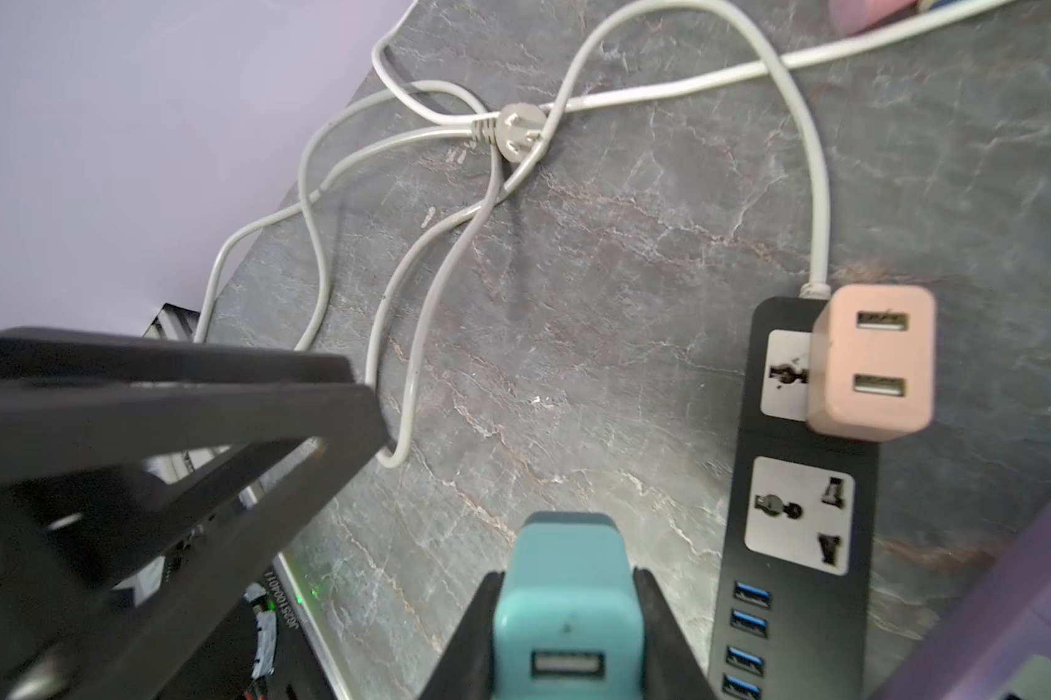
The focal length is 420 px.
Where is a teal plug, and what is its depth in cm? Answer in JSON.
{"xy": [567, 630], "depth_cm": 7.1}
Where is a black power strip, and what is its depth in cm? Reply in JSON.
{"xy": [790, 609], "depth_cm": 15.5}
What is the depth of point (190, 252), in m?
0.416
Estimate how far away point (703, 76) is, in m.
0.243
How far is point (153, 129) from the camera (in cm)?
35.3
